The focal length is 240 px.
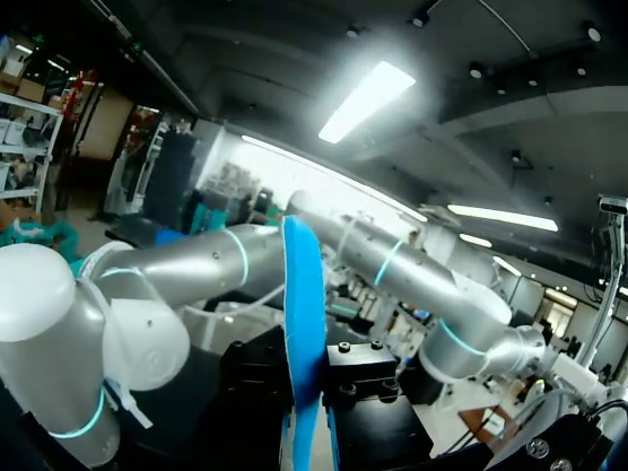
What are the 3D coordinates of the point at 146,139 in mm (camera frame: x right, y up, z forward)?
(-3123, 1812, 3396)

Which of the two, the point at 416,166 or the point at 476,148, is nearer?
the point at 476,148

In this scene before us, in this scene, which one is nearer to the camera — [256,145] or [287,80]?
[287,80]

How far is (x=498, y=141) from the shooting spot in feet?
7.24

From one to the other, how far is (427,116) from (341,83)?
3.853ft

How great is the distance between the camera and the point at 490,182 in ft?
9.99

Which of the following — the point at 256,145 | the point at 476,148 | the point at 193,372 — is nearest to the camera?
the point at 193,372

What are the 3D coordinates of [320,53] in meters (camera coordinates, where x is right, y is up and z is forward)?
(0.090, 2.132, 2.209)

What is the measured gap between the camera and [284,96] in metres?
3.53

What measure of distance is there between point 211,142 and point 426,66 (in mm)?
4429

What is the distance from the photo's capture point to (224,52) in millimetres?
2635

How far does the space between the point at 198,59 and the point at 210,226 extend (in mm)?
3246

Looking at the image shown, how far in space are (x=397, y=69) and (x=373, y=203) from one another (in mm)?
3876

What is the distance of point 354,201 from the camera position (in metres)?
5.09

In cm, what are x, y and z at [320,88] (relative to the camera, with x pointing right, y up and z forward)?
(10.3, 210.5, 296.8)

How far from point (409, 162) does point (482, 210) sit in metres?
1.63

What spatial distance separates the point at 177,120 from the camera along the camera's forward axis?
4117mm

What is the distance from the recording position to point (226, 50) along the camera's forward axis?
2.56m

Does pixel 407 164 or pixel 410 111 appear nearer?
pixel 410 111

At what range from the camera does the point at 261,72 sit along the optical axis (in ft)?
9.83

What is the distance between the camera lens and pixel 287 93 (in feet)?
11.13

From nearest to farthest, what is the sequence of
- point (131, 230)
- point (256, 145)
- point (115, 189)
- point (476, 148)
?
point (131, 230), point (476, 148), point (115, 189), point (256, 145)

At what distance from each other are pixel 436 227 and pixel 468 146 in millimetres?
2970
